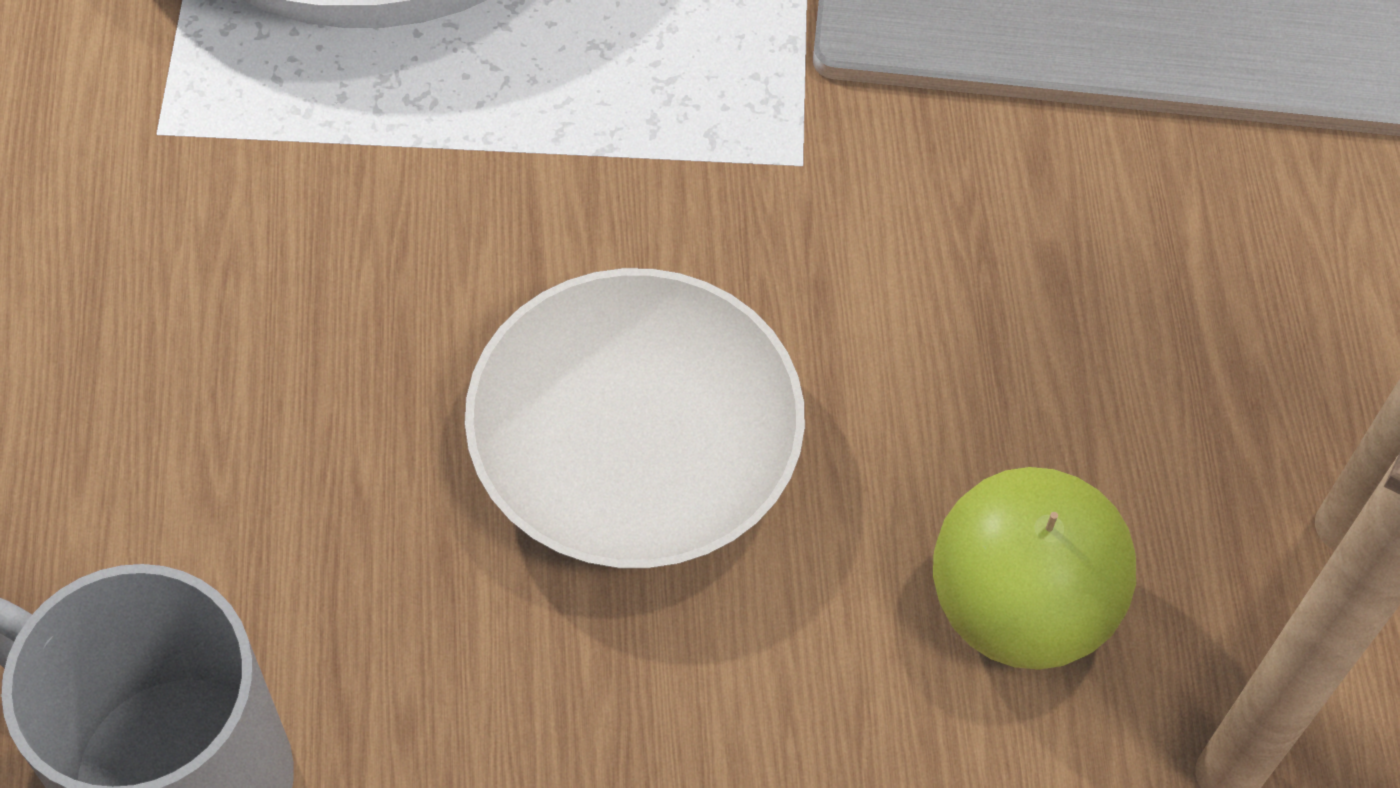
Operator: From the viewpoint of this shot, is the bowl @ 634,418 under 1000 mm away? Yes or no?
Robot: Yes.
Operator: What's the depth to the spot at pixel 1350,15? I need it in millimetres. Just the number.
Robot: 921
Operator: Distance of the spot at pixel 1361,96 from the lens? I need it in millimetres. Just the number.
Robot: 902
